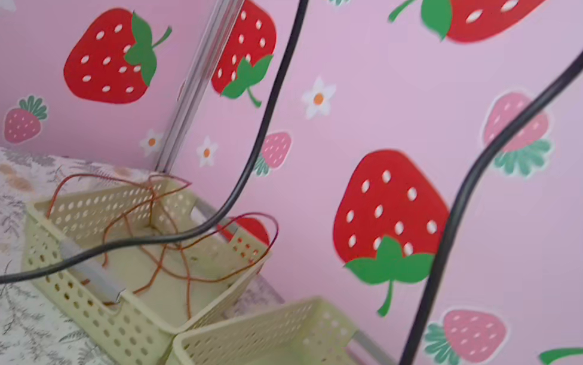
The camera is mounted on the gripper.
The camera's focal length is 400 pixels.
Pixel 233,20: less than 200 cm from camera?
yes

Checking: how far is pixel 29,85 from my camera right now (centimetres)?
64.0

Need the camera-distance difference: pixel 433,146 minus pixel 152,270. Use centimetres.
9.1

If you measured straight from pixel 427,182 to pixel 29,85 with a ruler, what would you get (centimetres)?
65.4

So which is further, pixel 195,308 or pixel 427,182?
pixel 427,182

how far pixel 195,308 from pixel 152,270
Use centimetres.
8.1

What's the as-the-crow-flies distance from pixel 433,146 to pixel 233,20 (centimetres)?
46.8

